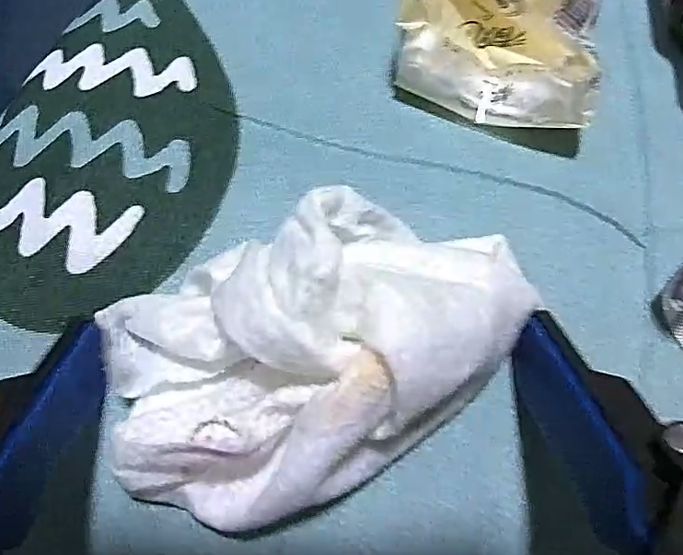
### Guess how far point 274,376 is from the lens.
0.095m

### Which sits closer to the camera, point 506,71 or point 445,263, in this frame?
point 445,263

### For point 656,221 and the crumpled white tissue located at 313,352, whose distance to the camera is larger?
point 656,221

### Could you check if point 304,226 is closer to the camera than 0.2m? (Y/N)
Y

